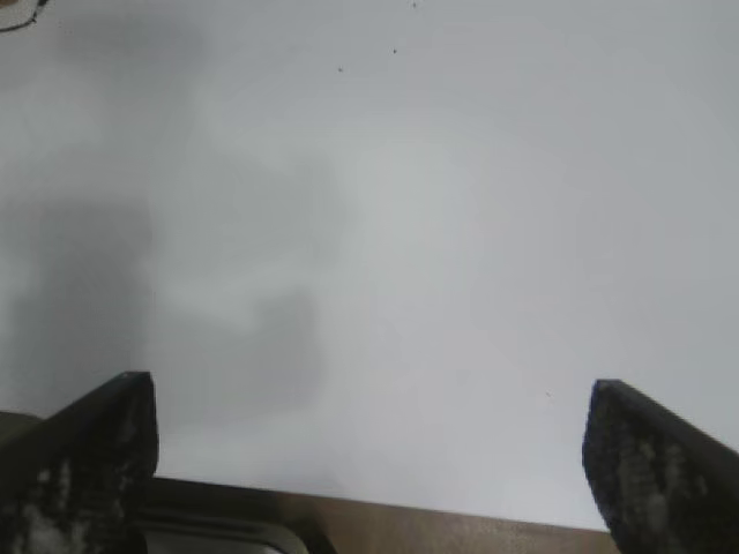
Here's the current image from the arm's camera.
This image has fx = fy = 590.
Query: how far apart pixel 410,352 and pixel 532,66
In centimeters, please.
Result: about 19.4 cm
Query: What's the distance from my viewpoint to pixel 532,66? In centimeters, please.
Result: about 37.0 cm
Query: Let me know how far beyond pixel 122,469 pixel 410,352 sits along the viewing direction. In centimeters, please.
Result: about 22.0 cm
Query: What is the distance between the camera and pixel 286,389? In centimeters, please.
Result: about 32.0 cm
Query: What distance separates pixel 241,402 from the camera? In centimeters, please.
Result: about 31.8 cm
Query: Tell me the distance between the camera and pixel 553,313. In centimeters, please.
Result: about 33.1 cm
Query: If I'm looking through this camera, how far away is pixel 208,185? In centimeters, please.
Result: about 35.2 cm
